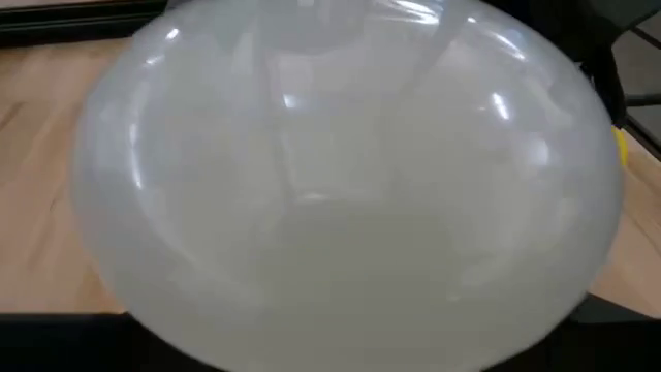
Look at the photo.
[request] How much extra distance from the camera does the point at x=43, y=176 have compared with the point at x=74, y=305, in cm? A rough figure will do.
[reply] roughly 7 centimetres
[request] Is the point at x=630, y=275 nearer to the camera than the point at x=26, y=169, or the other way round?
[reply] the point at x=630, y=275
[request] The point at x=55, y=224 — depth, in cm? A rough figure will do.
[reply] roughly 25 centimetres
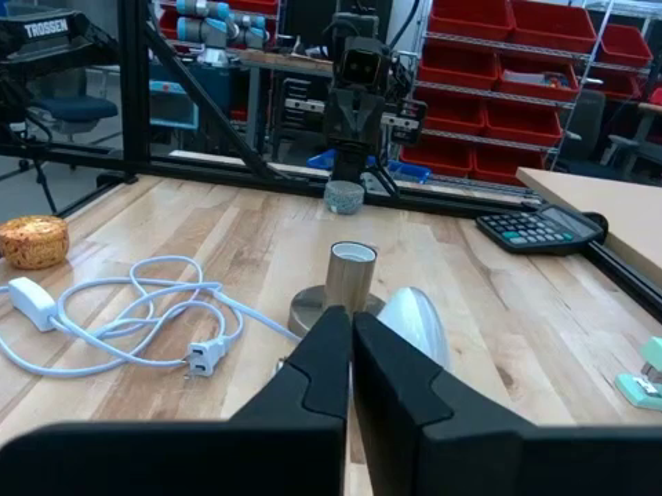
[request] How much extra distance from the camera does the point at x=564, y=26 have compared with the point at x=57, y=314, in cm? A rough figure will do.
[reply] roughly 287 centimetres
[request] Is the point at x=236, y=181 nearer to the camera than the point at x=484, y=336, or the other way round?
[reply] the point at x=484, y=336
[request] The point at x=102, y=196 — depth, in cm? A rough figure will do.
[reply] roughly 63 centimetres
